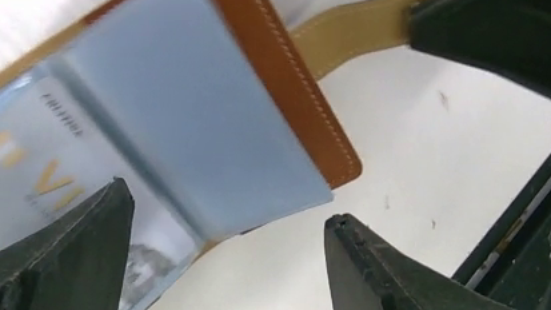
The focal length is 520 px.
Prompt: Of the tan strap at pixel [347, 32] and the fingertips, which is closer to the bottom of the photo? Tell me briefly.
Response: The fingertips are nearer the bottom of the photo than the tan strap at pixel [347, 32].

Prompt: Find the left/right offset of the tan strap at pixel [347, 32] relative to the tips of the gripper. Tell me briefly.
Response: 41 mm right, more or less.

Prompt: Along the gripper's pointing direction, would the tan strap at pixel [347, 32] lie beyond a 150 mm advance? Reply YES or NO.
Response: NO

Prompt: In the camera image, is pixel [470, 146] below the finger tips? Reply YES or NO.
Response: NO.

